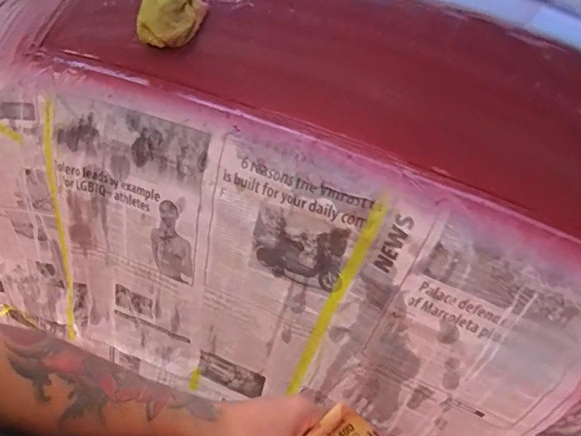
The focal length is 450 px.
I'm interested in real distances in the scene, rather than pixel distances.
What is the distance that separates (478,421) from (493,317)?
0.189m

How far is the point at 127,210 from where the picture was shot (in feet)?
2.472

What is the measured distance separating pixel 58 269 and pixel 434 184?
741 millimetres

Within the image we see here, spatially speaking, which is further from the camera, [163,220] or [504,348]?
[163,220]

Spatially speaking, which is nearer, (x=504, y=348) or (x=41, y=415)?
(x=41, y=415)

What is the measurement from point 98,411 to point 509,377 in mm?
554

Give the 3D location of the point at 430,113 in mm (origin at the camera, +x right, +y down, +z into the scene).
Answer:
(519, -389, 1790)

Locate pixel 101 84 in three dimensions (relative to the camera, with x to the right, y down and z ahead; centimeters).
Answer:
(-30.7, -21.4, 71.9)

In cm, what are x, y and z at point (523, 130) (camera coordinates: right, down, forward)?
(78.8, -29.2, 165.9)

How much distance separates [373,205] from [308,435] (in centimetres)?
32.1

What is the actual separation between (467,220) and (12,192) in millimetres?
794

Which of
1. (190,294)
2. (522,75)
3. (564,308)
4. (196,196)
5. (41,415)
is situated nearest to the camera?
(41,415)

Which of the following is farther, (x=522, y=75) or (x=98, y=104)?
(x=522, y=75)

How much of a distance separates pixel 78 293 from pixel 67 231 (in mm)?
147

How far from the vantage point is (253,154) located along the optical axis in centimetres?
66.0

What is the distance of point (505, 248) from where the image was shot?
1.959ft

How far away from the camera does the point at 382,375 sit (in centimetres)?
70.9

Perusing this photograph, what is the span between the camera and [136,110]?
704 mm

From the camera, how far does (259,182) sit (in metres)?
0.663

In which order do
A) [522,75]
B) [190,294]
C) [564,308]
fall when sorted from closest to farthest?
[564,308]
[190,294]
[522,75]

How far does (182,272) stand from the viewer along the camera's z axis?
76.9cm

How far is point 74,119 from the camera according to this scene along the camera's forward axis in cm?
71.9

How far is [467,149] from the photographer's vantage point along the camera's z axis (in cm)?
176.2
